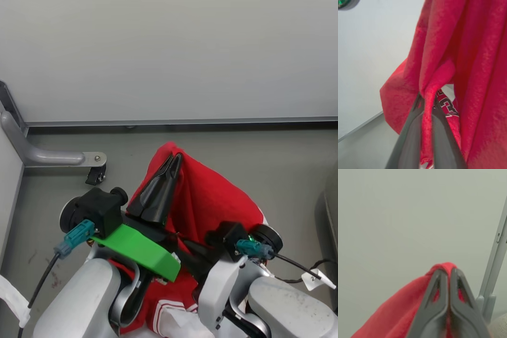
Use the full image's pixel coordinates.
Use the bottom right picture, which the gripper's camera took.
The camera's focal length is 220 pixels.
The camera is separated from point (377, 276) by 63.2 centimetres.
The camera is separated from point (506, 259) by 84.3 centimetres.
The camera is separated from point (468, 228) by 71.4 centimetres.
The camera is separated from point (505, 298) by 93.3 centimetres.
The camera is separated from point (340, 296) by 60.5 centimetres.
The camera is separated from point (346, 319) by 63.8 centimetres.
